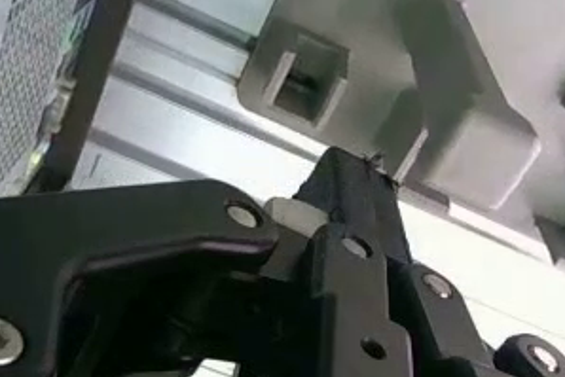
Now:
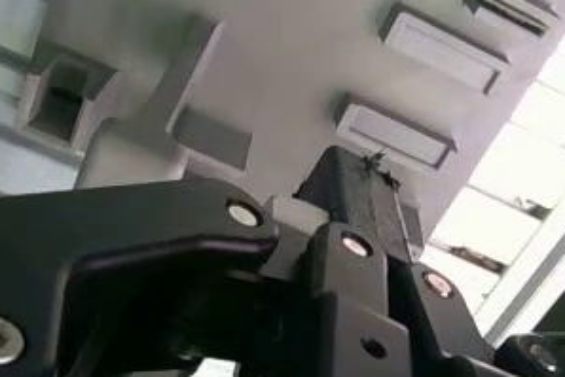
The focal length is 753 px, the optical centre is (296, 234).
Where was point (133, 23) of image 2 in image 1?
[374, 2]
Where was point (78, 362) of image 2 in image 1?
on the gripper
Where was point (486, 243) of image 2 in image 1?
out of view
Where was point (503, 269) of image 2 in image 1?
out of view
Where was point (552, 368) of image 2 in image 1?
on the gripper
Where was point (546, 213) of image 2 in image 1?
out of view
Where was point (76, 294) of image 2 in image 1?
on the gripper
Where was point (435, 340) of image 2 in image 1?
on the gripper
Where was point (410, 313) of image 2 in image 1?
on the gripper
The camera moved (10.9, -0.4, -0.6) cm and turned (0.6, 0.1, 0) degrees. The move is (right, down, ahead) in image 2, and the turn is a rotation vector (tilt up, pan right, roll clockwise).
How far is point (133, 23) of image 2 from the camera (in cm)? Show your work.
In image 1: (374, 2)
Lens distortion: small
Without the rotation = (374, 2) rotated by (-0.6, -0.1, 0) degrees = (372, 11)
Shift in x = 372 - 133 = 239 px
Pixels from centre = 372 - 296 = 76 px
Depth = (focal length · move right - pixels from centre · move ahead) / shift = (753 · 10.9 - 76 · (-0.6)) / 239 = (8207.7 - (-45.6)) / 239 = 8253.3 / 239 = 34.5 cm
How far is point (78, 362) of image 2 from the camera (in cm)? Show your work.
In image 1: it moves with the camera, so can't triangulate
Depth by eye ≈ 9.7 cm
